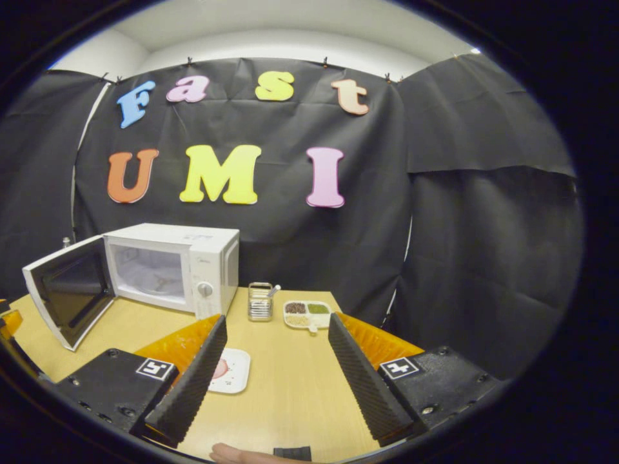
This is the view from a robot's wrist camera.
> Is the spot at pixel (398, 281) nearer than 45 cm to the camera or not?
No.
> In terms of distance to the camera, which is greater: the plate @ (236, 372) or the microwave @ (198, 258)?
microwave
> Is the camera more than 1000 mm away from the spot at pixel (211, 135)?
No.
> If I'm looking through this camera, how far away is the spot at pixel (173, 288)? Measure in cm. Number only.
54.2
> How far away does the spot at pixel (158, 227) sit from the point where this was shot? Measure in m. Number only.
0.649
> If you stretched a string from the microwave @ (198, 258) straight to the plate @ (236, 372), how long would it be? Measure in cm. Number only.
32.7
